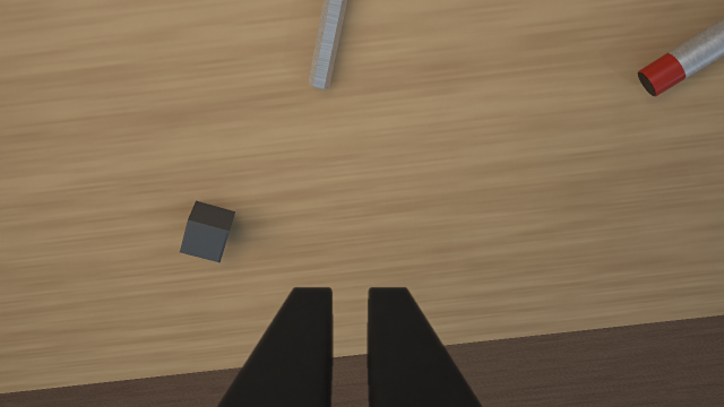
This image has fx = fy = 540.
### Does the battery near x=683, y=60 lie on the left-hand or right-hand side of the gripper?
Right.

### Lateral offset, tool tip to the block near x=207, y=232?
Left: 7.0 centimeters.

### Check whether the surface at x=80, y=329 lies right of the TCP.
No.

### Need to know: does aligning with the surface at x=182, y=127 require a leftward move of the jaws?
Yes.

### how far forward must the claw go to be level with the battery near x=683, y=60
Approx. 16.5 centimeters.

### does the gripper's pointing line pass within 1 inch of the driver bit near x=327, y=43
Yes.

